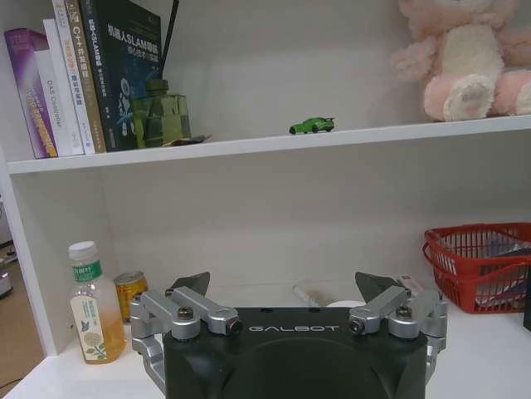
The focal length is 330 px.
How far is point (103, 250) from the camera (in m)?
0.742
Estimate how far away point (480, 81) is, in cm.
44.5
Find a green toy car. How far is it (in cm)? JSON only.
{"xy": [311, 125], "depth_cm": 53.4}
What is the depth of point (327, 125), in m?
0.528
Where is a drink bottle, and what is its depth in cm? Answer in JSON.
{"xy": [93, 303], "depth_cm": 52.5}
